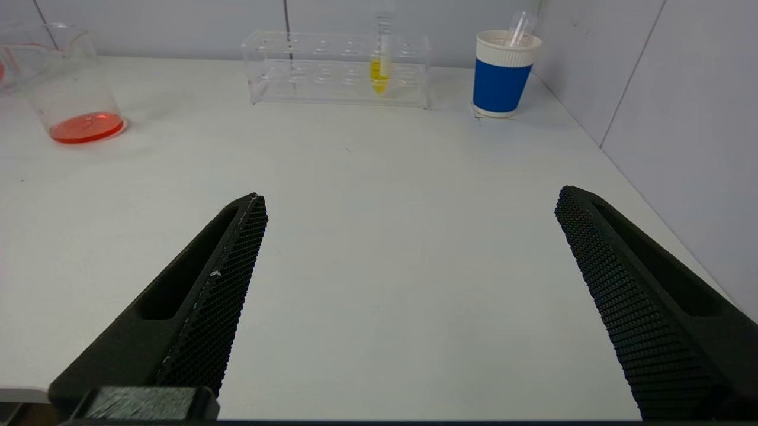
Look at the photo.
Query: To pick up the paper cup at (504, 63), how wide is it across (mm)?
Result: about 63 millimetres
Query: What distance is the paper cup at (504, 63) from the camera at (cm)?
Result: about 45 centimetres
